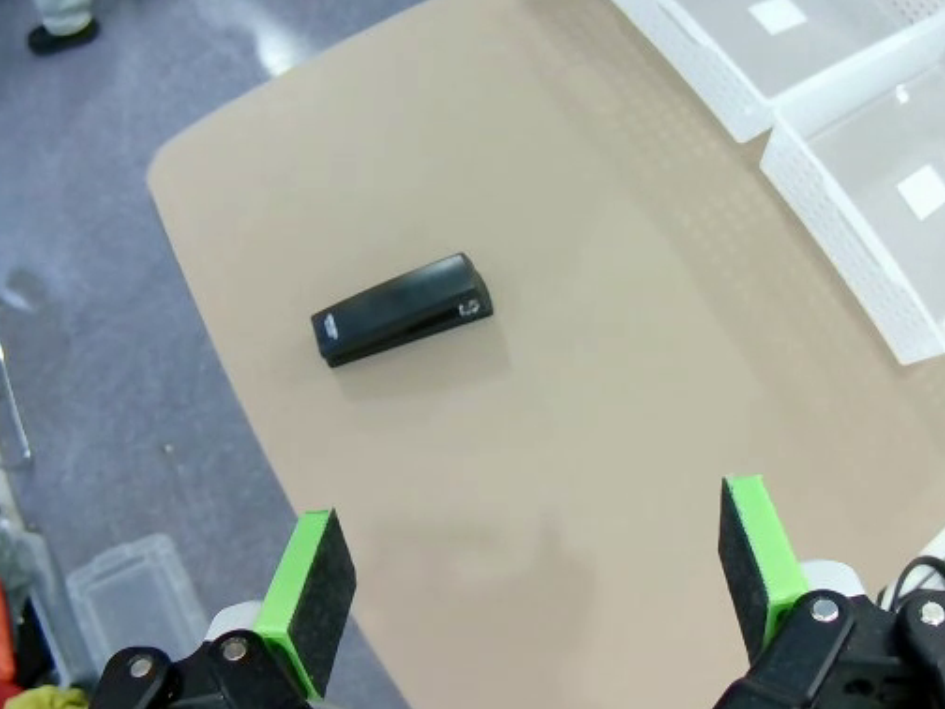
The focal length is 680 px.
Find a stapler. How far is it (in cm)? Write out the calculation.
Location: (405, 310)
Endpoints: (316, 337), (483, 281)
Size in pixels = √((483 − 316)² + (337 − 281)²) = 176 px
Real size ≈ 11.5 cm
Depth = focal length × real size / size in pixels = 680 × 11.5 / 176 = 44.4 cm
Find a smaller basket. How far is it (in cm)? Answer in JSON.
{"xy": [664, 27], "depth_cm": 49.5}
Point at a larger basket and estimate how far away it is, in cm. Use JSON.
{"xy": [835, 252], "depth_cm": 45.6}
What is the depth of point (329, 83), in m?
0.538
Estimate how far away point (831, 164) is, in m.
0.495
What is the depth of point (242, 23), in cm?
173.6
